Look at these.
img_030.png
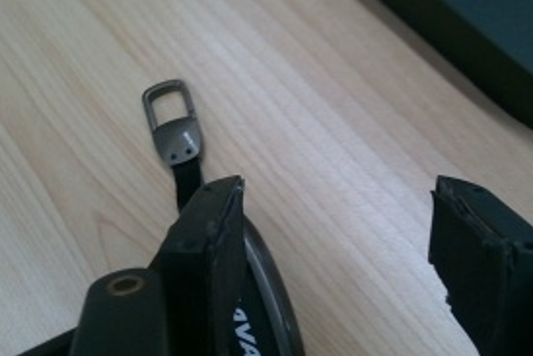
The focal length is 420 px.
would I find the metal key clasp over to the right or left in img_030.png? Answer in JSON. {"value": "left"}
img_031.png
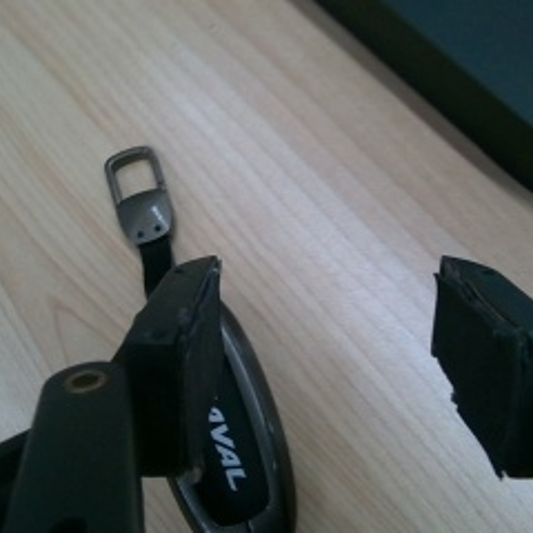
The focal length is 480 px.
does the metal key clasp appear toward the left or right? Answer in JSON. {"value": "left"}
